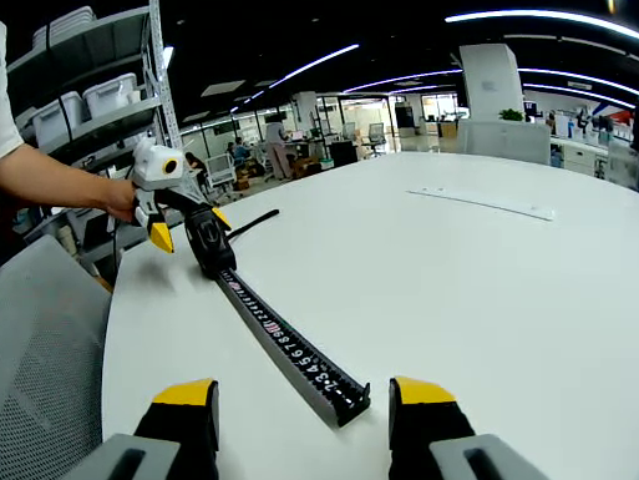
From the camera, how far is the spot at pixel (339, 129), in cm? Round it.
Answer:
Roughly 561cm from the viewpoint.
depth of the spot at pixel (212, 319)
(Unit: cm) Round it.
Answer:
The depth is 24cm.
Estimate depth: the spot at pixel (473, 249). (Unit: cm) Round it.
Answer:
The spot at pixel (473, 249) sits about 27cm away.
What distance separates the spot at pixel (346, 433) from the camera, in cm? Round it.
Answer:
The camera is 12cm from the spot at pixel (346, 433).
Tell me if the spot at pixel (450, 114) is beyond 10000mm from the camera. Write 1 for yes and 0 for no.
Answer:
0
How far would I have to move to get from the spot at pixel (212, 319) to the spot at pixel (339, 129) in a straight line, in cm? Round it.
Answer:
600cm or so.
